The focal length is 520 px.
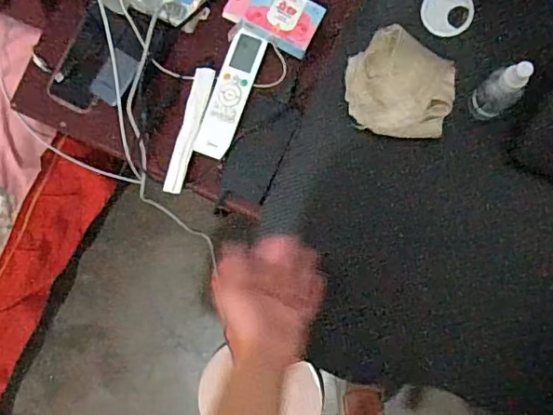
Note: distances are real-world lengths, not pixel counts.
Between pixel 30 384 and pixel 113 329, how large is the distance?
23.4cm

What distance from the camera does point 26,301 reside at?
110.3 cm

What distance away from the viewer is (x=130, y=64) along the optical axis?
2.361 feet

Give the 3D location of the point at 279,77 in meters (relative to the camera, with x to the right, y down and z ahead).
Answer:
(0.004, -0.180, 0.723)

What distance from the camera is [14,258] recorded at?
989mm

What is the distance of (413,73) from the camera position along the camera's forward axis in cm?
56.5

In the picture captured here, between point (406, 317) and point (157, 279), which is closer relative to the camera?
point (406, 317)

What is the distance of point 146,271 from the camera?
1368 millimetres

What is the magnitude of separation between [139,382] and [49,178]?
23.16 inches

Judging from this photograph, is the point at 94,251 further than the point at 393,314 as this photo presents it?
Yes

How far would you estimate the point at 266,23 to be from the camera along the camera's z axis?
2.239ft

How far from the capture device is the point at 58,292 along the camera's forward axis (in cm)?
131.3

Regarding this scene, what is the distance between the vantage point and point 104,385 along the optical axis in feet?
4.318

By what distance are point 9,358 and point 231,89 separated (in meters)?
0.855

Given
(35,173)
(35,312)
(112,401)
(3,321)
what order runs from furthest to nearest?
(112,401) > (35,312) > (3,321) > (35,173)

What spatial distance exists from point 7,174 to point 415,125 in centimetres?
68.6

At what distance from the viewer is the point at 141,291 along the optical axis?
4.495ft

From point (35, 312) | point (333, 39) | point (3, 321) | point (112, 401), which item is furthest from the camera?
point (112, 401)

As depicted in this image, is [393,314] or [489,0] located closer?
[489,0]

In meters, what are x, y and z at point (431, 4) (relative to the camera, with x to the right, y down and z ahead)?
(0.176, -0.232, 0.597)

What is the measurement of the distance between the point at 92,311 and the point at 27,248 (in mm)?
386

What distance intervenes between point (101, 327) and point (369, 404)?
2.311 feet

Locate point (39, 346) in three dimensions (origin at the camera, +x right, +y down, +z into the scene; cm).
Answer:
(-60.0, 35.2, 130.7)
